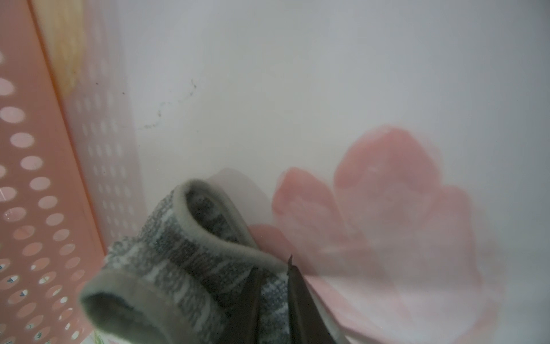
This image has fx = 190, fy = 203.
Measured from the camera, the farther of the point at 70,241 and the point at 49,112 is the point at 70,241.
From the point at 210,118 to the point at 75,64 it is 10 centimeters.
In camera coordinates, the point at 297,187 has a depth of 8 centimeters.
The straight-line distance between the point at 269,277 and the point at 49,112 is 17 centimeters.
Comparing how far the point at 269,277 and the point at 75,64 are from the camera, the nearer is the point at 269,277.
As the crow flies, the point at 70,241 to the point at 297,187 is 20 centimeters.
